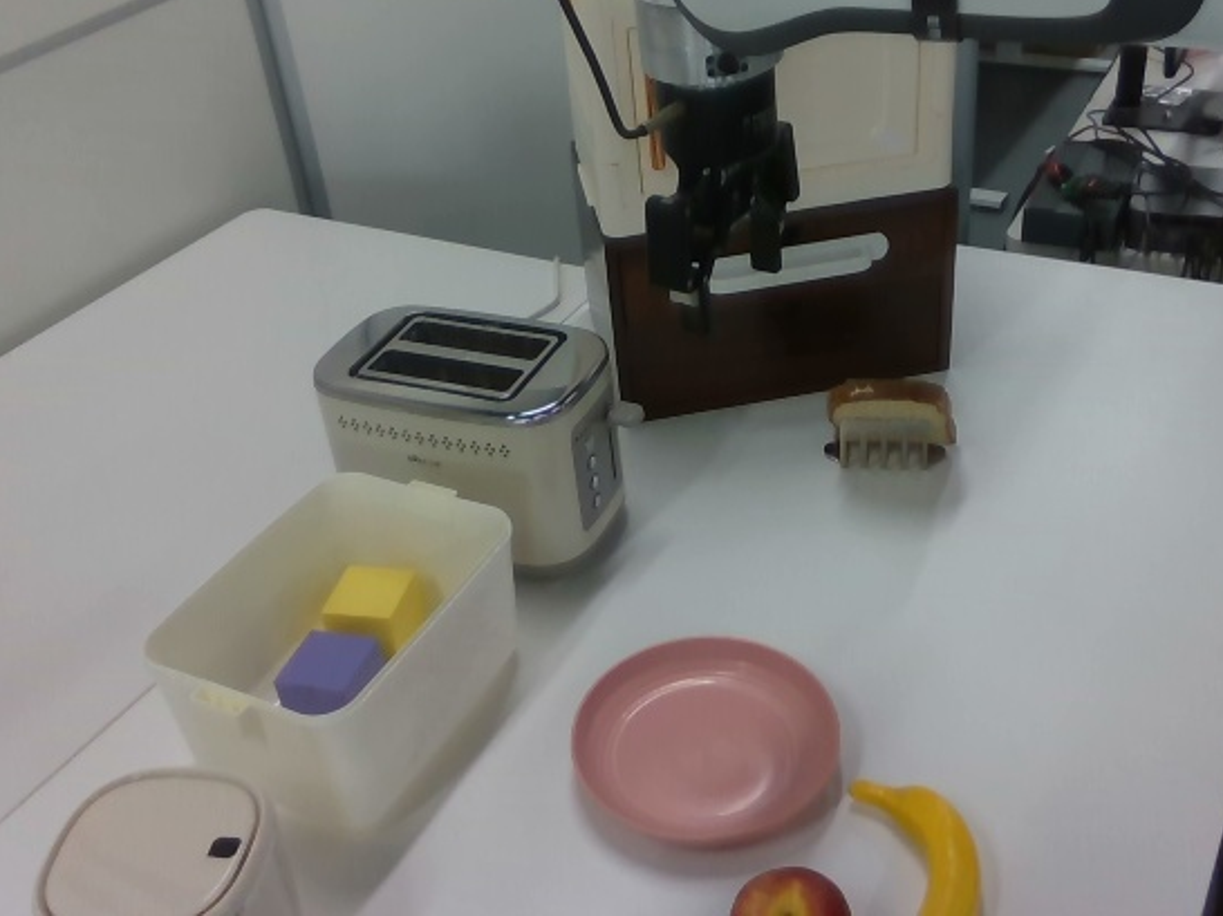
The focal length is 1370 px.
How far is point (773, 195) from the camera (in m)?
0.911
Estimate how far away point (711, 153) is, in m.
0.837
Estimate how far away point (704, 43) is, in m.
0.792
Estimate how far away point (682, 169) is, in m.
0.852
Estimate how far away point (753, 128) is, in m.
0.833
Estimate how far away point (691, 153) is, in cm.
84.1
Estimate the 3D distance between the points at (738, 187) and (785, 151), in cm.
7.2
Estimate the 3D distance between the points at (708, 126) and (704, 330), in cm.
13.9
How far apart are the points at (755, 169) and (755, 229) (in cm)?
7.3
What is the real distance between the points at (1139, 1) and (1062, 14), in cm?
3.2
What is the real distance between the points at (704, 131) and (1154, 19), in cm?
29.8
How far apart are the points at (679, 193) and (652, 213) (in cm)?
2.3
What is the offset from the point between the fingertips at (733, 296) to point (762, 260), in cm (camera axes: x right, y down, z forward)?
2.2, -2.7, 2.6
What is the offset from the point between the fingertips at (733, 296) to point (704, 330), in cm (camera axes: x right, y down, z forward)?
-2.2, 2.4, -3.8
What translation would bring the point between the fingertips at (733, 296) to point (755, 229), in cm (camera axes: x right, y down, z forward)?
1.7, -4.8, 1.5
